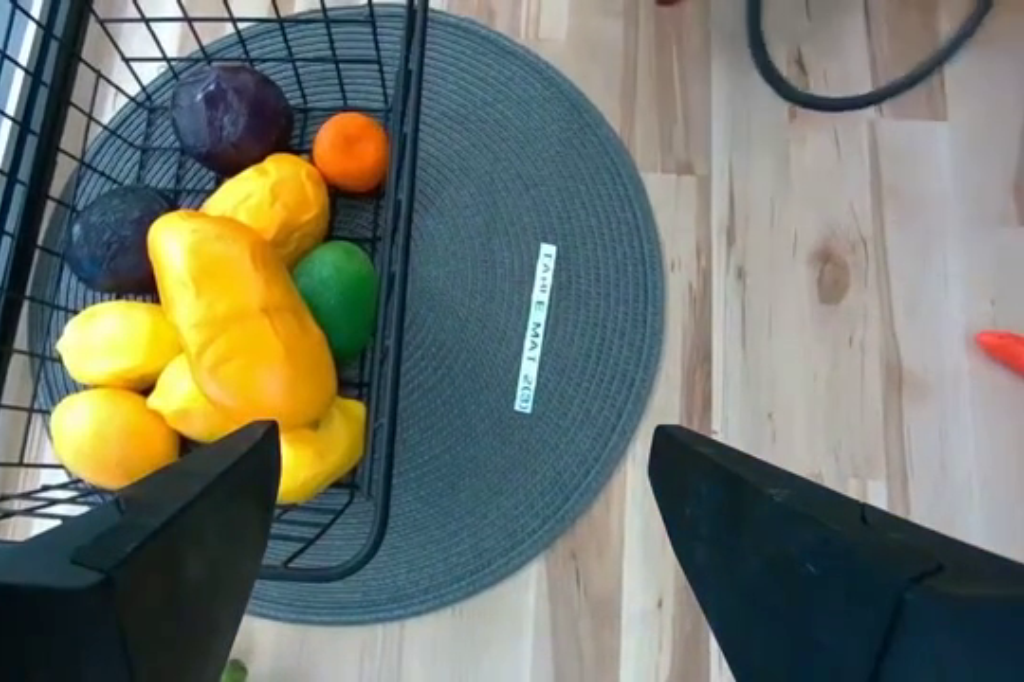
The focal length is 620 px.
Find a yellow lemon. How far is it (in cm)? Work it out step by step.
Location: (112, 436)
Edge pixels: (62, 459), (152, 412)
Apparent size = sqrt((152 - 62)^2 + (459 - 412)^2) = 102 px
True size ≈ 4.9 cm
Distance = focal length * true size / apparent size = 620 * 4.9 / 102 = 29.8 cm
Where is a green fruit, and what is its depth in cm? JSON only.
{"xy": [332, 273], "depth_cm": 31.4}
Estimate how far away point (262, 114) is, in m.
0.330
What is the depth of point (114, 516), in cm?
6.9
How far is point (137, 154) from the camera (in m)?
0.382
